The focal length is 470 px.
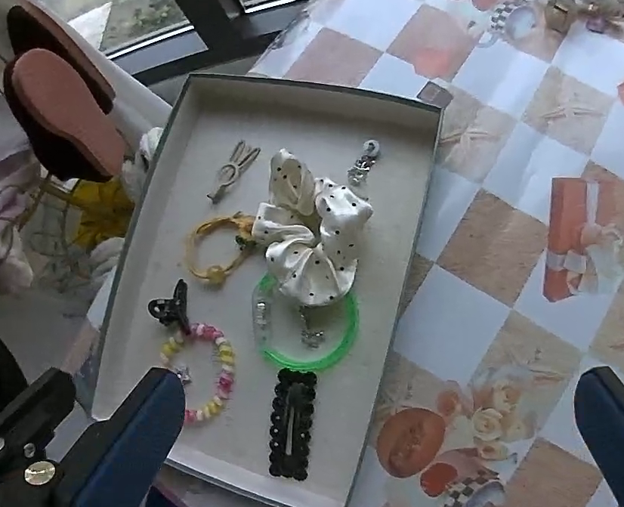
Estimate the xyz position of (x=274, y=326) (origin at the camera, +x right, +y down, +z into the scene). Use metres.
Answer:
(-0.027, 0.052, 0.330)

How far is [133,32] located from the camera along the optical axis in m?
1.105

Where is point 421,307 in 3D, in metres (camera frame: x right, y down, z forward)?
(0.075, 0.038, 0.314)

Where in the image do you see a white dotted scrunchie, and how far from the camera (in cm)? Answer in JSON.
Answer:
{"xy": [308, 230], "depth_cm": 31.4}

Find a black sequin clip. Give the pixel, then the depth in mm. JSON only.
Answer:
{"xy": [289, 425], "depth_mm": 308}

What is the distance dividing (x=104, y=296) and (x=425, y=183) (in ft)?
0.954

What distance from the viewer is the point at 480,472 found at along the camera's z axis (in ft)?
0.913

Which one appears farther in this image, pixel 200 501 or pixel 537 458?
pixel 200 501

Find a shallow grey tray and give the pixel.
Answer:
[423, 192]

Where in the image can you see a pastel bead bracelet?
(201, 368)

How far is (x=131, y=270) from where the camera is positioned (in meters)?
0.351

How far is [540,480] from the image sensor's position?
26.5 cm

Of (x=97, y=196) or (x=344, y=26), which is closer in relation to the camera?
(x=344, y=26)

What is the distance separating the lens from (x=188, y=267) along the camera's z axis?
1.136 feet

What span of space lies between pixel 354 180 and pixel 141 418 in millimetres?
265

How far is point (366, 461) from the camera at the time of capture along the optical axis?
30.1 centimetres

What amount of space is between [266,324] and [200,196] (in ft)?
0.393

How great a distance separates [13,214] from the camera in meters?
0.546

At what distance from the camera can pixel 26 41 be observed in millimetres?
514

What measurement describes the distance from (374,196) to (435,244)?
0.056 metres

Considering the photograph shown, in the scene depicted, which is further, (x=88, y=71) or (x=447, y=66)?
(x=88, y=71)

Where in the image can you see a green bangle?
(308,330)
